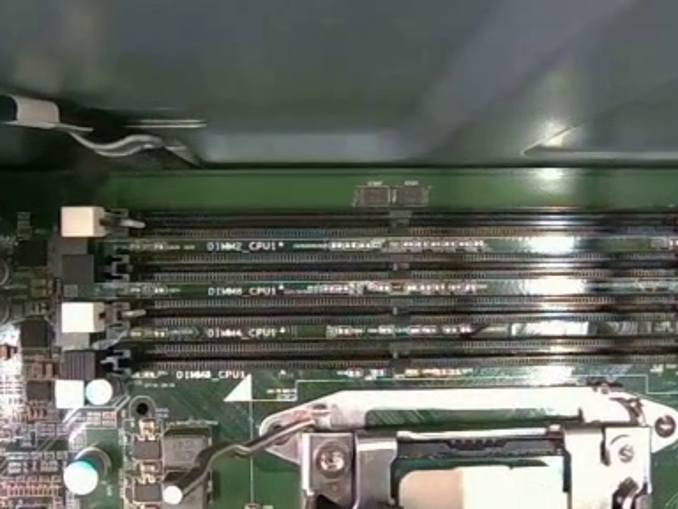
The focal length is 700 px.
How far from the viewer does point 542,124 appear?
5.33 inches

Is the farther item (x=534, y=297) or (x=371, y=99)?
(x=534, y=297)

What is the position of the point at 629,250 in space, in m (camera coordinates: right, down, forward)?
(0.070, -0.001, 0.171)

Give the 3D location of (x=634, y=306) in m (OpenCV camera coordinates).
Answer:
(0.072, 0.013, 0.171)

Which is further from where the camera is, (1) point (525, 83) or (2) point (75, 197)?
(2) point (75, 197)

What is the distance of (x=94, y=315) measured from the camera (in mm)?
147

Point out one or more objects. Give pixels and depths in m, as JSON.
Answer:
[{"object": "socket lever", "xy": [218, 456], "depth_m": 0.166}]

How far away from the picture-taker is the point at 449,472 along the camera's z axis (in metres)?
0.162

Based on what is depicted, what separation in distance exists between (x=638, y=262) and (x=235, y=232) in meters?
0.097

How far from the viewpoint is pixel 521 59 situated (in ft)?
0.320

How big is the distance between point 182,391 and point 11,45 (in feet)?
0.312

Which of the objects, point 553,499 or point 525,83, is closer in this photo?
point 525,83

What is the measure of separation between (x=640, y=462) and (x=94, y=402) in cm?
13.0

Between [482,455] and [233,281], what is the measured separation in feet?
0.235

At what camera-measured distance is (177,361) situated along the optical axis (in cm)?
16.5

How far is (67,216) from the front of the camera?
0.483 ft

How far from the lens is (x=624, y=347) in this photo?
17.2 centimetres

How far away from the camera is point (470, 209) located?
170 millimetres
